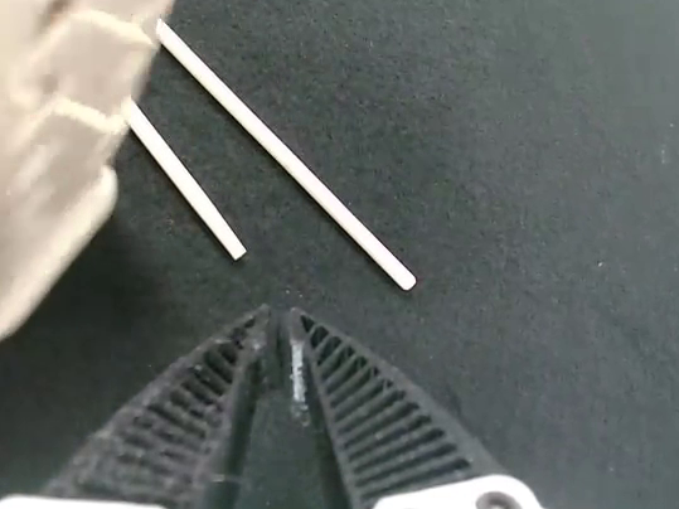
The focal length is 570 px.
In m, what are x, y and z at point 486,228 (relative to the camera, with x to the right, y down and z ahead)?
(0.068, -0.012, 0.261)

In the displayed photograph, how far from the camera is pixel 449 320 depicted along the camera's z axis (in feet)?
0.78

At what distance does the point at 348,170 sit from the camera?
0.25 m

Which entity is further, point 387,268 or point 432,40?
point 432,40

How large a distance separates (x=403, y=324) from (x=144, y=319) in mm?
99

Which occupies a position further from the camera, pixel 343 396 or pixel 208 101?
pixel 208 101

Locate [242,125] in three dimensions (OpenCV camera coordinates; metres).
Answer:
(-0.040, -0.053, 0.235)

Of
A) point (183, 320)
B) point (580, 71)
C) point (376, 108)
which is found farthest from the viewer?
point (580, 71)

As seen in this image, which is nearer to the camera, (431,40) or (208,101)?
(208,101)

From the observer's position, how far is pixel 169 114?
0.741 feet

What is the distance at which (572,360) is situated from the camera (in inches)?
9.93

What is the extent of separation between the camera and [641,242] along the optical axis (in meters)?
0.29

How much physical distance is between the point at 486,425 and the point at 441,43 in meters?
0.19

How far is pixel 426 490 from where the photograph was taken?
8.1 centimetres

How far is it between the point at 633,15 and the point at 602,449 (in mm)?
280

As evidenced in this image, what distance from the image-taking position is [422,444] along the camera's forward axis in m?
0.09

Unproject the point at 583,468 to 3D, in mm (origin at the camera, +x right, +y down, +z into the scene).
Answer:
(102, 89, 235)

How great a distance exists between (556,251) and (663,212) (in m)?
0.09

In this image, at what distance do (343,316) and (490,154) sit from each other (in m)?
0.12

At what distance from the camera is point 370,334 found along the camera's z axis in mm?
223

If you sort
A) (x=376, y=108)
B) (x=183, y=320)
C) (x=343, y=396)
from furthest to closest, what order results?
(x=376, y=108) → (x=183, y=320) → (x=343, y=396)

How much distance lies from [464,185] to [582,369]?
9.9 centimetres

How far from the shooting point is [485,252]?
256 millimetres
